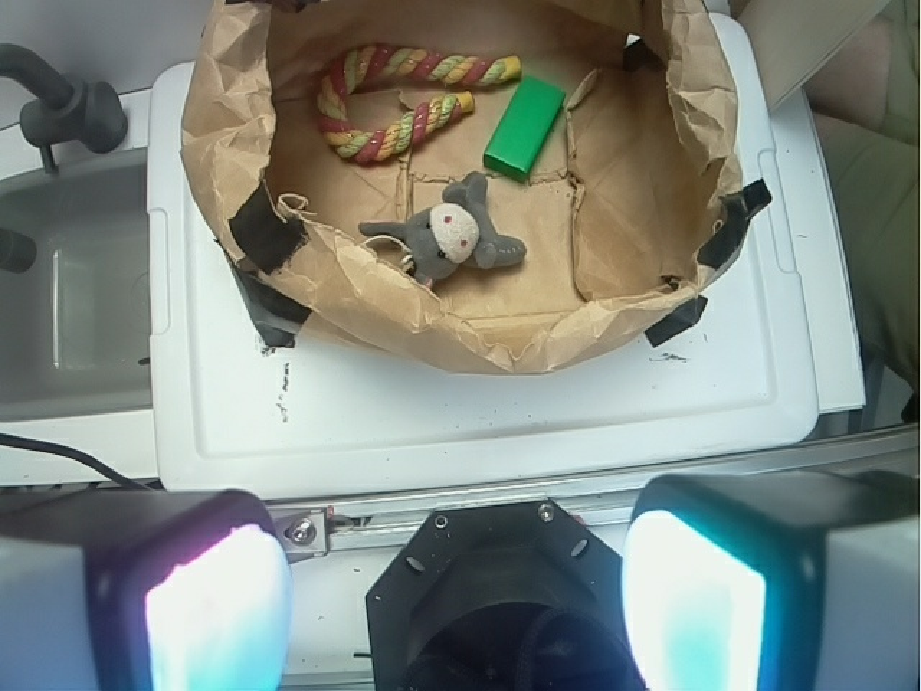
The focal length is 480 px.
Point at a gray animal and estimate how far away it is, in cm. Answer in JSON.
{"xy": [449, 238], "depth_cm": 25.1}
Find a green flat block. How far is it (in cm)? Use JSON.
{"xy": [524, 127], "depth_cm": 28.5}
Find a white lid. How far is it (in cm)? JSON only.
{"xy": [475, 432], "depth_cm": 28.2}
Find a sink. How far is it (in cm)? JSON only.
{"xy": [66, 303], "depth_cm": 32.4}
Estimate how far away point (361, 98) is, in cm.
29.9
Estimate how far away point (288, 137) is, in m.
0.299
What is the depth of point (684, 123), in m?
0.205
